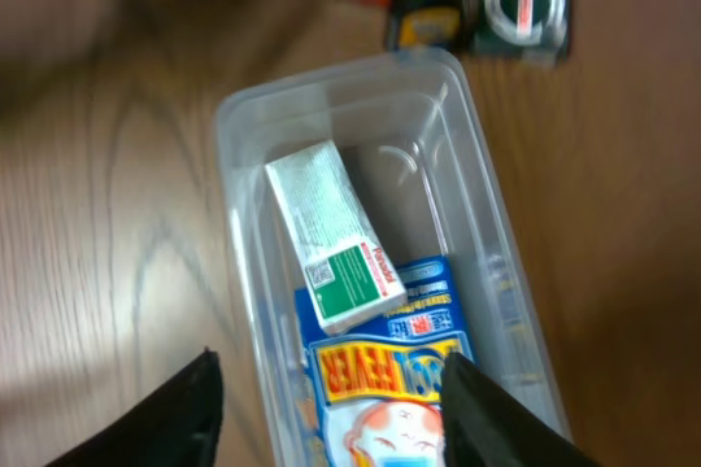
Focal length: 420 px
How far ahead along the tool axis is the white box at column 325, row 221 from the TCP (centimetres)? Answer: 16.4
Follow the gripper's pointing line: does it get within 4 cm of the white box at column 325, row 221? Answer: Yes.
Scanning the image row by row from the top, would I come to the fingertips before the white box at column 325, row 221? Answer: No.
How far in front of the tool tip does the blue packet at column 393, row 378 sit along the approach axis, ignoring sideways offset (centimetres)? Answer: 12.6
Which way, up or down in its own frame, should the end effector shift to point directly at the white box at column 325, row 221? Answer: down
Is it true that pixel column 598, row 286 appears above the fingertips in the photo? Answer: Yes.
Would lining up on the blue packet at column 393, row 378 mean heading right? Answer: Yes.
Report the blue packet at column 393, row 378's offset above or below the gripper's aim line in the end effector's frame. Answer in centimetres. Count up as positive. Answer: -11.8
